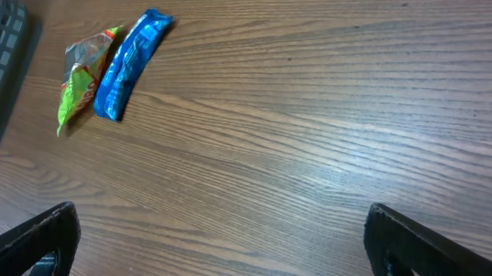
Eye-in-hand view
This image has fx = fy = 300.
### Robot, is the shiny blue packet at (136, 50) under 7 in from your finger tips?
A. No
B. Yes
A

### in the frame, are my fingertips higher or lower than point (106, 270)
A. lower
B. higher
B

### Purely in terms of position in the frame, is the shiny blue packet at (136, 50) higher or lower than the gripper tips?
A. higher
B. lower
A

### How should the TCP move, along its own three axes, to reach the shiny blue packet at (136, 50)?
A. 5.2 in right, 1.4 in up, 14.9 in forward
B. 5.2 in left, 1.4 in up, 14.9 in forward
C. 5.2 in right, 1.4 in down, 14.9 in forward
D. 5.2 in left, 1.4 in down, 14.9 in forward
D

